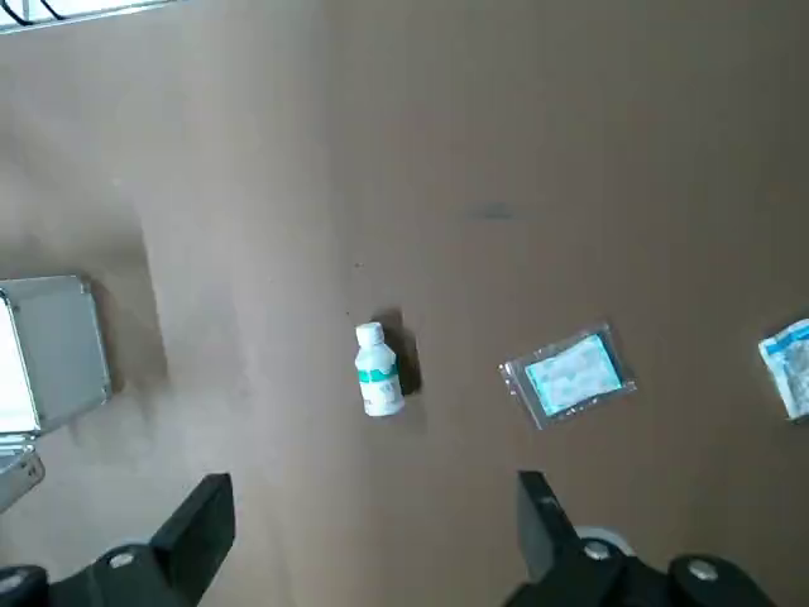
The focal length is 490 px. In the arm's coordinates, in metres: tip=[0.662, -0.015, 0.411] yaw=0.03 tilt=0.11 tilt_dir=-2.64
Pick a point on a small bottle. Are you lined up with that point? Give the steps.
Small bottle: at (378, 373)
Going straight down, the gripper lands at: (434, 295)
Offset right in the picture: about -0.057 m
Offset up in the picture: about -0.079 m
Picture right, in the arm's axes = (cos(yaw), sin(yaw)) = (cos(0.03), sin(0.03)) = (1.000, 0.030)
Picture up, in the arm's axes = (-sin(yaw), cos(yaw)) = (-0.030, 1.000)
Move = offset right * picture right + offset up * picture up = -0.057 * (1.000, 0.030) + (-0.079) * (-0.030, 1.000) = (-0.055, -0.081) m
Target = tip + move = (0.662, -0.015) + (-0.055, -0.081) = (0.607, -0.096) m
Distance to move = sqrt((-0.055)^2 + (-0.081)^2) = 0.098 m
Lined up (within 0.02 m)? 0.098 >= 0.02, so no
